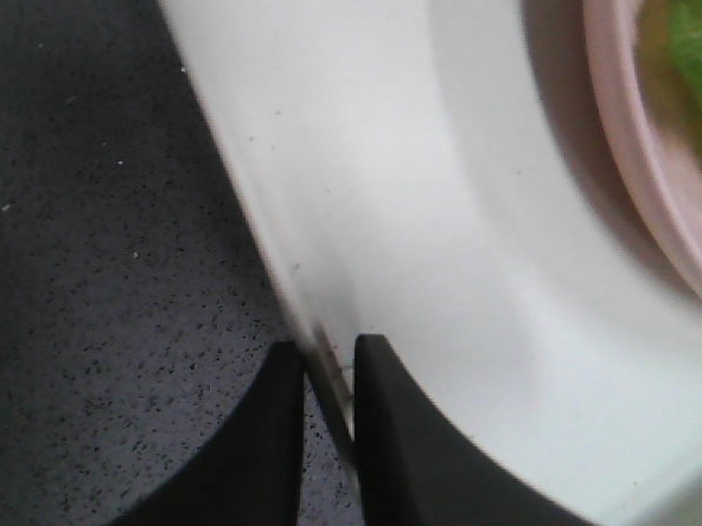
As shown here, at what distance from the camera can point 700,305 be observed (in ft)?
0.550

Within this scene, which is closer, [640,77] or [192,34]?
[192,34]

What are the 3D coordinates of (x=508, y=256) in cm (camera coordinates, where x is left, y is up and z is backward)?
(-3.9, 0.2, -14.6)

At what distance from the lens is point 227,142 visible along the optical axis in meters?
0.130

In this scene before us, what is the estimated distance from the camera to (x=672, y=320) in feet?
0.539

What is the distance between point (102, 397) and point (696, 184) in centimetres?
21.9

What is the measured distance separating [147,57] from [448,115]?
0.177 m

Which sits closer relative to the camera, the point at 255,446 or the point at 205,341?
the point at 255,446

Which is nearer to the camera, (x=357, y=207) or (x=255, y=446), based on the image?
(x=255, y=446)

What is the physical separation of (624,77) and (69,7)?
233mm

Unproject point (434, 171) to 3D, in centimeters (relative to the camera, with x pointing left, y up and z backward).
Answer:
(-2.0, 2.2, -13.9)

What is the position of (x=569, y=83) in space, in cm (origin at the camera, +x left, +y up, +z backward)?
(-5.5, 4.6, -14.9)

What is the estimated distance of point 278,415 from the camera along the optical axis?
87mm

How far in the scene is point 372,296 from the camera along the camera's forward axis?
137 millimetres

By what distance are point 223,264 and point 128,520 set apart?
0.651ft

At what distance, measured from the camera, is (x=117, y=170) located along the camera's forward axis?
9.83 inches

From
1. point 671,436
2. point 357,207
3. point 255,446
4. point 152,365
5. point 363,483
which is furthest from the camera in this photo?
point 152,365

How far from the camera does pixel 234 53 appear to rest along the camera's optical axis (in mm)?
124

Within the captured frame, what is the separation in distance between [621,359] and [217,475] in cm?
12.3

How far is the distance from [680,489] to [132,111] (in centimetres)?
24.4

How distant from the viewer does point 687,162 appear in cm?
15.4

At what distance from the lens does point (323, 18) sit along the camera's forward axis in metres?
0.128

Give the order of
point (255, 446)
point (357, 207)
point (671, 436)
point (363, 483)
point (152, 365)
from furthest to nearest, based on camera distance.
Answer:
point (152, 365)
point (671, 436)
point (357, 207)
point (363, 483)
point (255, 446)
